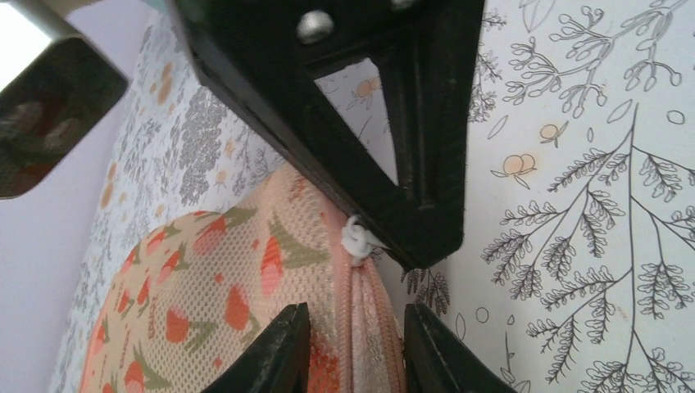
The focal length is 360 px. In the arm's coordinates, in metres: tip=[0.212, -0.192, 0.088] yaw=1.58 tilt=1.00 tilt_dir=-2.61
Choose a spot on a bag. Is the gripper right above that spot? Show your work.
Bag: pixel (228, 265)
Where the gripper would land: (355, 323)
Offset right in the picture ≈ -0.092 m
Offset up in the picture ≈ 0.030 m
Picture right, in the arm's axes = (cos(yaw), sin(yaw)) = (cos(1.58), sin(1.58)) = (-0.009, 1.000)
Picture up, in the arm's axes = (-sin(yaw), cos(yaw)) = (-1.000, -0.009)
Move = offset right × picture right + offset up × picture up = -0.092 × (-0.009, 1.000) + 0.030 × (-1.000, -0.009) = (-0.029, -0.092) m
New position = tip + move = (0.212, -0.192) + (-0.029, -0.092) = (0.183, -0.284) m
Distance to move = √((-0.029)² + (-0.092)²) = 0.096 m
Lined up (within 0.02 m)? 0.096 ≥ 0.02, so no
